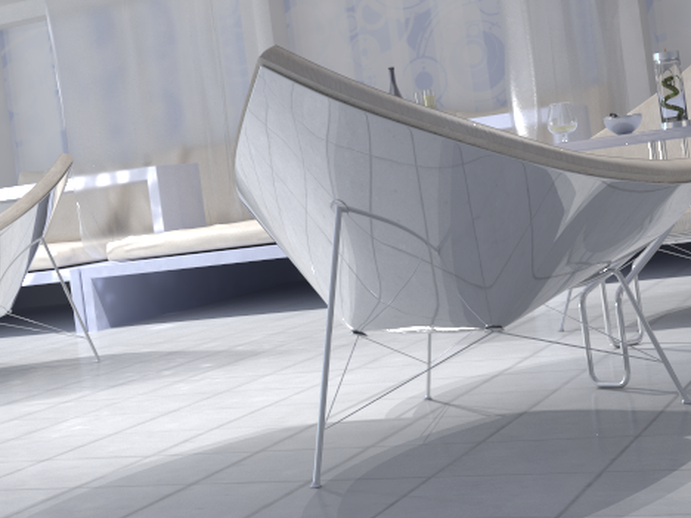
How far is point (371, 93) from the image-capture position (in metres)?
2.18

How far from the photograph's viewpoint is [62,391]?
402 cm

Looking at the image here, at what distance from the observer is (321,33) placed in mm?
7880

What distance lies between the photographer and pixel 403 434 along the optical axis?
2616mm

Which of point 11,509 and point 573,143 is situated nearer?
point 11,509

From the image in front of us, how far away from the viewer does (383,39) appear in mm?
7711

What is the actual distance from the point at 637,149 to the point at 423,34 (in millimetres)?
3581

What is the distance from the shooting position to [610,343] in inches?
133

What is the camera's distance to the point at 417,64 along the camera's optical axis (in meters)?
7.64

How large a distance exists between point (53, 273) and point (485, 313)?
13.5ft

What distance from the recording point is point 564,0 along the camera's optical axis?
5720 millimetres

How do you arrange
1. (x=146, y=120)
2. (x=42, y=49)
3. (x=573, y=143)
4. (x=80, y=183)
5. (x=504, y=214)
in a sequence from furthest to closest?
(x=42, y=49), (x=146, y=120), (x=80, y=183), (x=573, y=143), (x=504, y=214)

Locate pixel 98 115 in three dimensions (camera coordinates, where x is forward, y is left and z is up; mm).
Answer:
(6320, 1193, 693)

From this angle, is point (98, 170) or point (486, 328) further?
point (98, 170)

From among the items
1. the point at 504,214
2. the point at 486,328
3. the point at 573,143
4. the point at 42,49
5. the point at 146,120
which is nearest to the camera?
the point at 504,214

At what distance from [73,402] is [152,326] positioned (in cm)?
217

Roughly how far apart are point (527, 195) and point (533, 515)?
0.57m

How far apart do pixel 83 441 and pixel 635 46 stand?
183 inches

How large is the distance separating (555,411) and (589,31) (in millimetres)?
3776

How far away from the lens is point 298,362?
156 inches

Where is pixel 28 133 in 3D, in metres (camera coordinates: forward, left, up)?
(8.89, 2.14, 0.85)

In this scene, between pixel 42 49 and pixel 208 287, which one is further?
pixel 42 49

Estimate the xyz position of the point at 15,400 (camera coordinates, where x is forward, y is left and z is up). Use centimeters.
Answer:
(396, 98, -42)
